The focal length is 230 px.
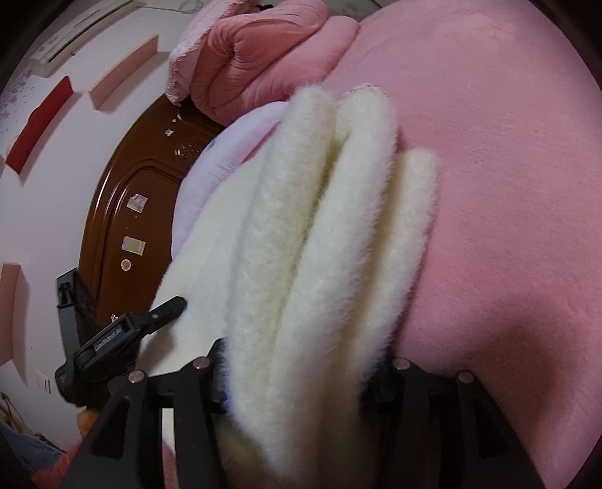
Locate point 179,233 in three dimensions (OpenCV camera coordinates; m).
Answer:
(-0.274, -0.058, 0.465)

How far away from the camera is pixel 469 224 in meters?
0.08

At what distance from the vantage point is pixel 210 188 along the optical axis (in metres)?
0.43

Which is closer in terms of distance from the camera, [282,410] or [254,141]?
[282,410]

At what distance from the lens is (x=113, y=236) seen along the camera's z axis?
628 millimetres

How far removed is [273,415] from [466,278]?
8.7cm

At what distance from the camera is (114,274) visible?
2.057 ft

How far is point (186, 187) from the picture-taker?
1.599 ft

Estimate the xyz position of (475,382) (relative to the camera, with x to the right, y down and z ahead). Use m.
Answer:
(0.062, 0.044, 0.057)

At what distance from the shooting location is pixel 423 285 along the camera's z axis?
0.303 feet

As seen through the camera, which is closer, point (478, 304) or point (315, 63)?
point (478, 304)

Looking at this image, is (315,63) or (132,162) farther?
(132,162)

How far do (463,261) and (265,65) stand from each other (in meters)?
0.79

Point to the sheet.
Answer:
(507, 187)

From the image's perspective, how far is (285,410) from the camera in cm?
6.1

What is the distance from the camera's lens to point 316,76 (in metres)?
0.53

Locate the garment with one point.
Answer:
(301, 225)

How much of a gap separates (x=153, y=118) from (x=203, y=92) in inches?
10.15
